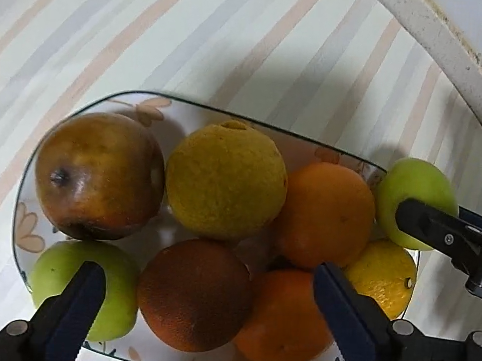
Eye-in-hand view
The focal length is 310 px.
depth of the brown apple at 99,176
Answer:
around 0.117 meters
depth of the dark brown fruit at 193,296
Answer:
around 0.128 meters
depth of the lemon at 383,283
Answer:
around 0.148 meters
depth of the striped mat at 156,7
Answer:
around 0.201 meters
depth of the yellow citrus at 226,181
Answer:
around 0.130 meters
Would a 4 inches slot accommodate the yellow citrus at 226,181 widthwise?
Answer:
yes
